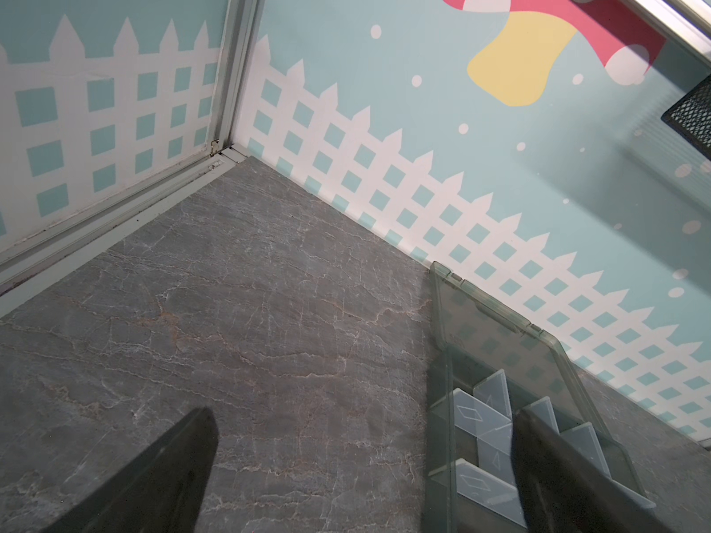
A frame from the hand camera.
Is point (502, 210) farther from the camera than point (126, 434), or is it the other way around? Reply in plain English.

Of point (502, 210) and point (126, 434), the one farther from the camera is point (502, 210).

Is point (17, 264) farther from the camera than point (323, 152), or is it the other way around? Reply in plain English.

Of point (17, 264) and point (323, 152), the one farther from the camera is point (323, 152).

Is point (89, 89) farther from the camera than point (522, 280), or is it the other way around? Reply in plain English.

Of point (89, 89) and point (522, 280), the one farther from the camera is point (522, 280).

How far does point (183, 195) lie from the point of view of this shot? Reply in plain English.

In camera coordinates, point (183, 195) has a depth of 38.2 cm.

